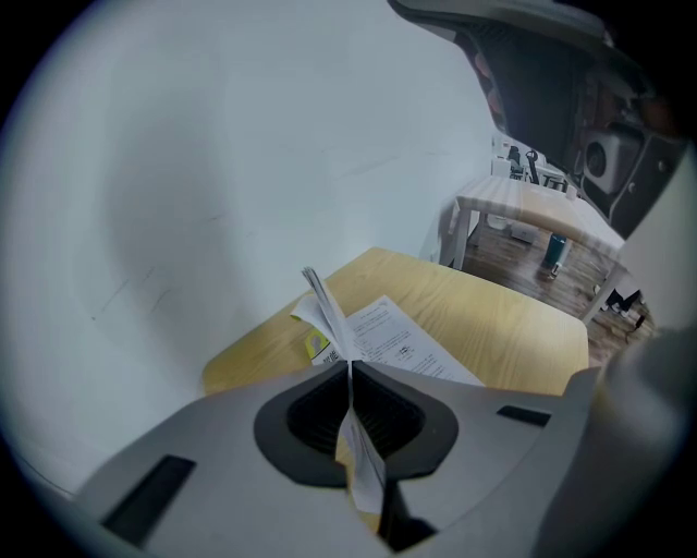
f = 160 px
Query: Is the spot at pixel (407, 334) in front of the spot at pixel (251, 310), as seen from the camera?
Result: Yes.
Query: Is the spot at pixel (453, 179) in front of the spot at pixel (284, 145), as seen from the camera?
Result: No.
Query: Is the spot at pixel (316, 241) in front of the spot at pixel (450, 146), as seen from the camera?
Result: Yes.
Query: What's the spatial distance between the spot at pixel (404, 255) and the spot at pixel (407, 334)? Answer in a sentence.
Result: I get 0.280 meters.
